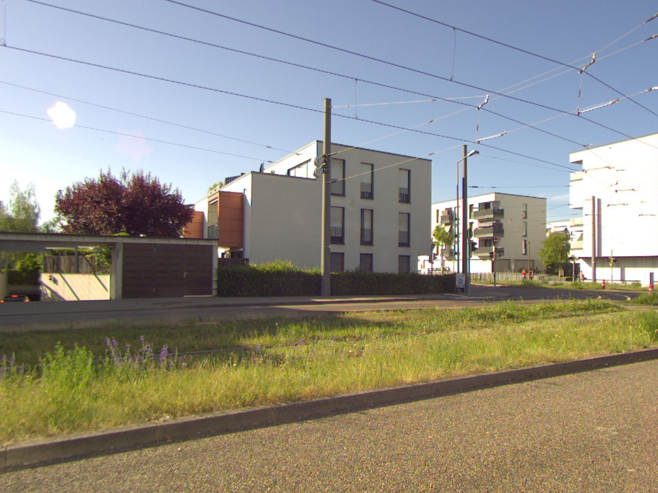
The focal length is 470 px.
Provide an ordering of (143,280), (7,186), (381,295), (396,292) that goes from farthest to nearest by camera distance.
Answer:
(7,186), (396,292), (381,295), (143,280)

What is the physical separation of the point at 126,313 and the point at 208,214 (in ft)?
54.6

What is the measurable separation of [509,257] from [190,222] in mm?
56160

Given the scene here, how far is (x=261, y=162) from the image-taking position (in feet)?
106

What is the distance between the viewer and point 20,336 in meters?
9.06

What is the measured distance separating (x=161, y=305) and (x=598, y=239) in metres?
56.7

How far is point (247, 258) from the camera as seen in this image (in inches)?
1054

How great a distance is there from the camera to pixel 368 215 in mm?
31404

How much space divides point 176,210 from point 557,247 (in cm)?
5502

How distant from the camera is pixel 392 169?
32370 millimetres

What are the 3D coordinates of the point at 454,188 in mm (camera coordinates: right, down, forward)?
(8235, -3677, 30983)

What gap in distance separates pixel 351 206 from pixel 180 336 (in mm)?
22134

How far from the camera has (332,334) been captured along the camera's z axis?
10.0 m

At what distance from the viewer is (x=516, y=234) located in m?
77.2

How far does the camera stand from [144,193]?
2663 cm

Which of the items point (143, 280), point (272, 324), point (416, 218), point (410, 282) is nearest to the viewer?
point (272, 324)

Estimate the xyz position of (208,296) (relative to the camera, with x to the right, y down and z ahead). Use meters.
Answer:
(-5.19, 2.07, 20.36)

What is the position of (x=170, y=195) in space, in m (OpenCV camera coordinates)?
(-9.65, -2.94, 28.93)

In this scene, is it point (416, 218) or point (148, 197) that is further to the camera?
point (416, 218)

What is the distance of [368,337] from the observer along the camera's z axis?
955 cm

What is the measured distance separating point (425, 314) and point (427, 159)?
2285 cm

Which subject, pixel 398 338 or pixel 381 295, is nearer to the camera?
pixel 398 338

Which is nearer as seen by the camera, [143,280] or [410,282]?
[143,280]
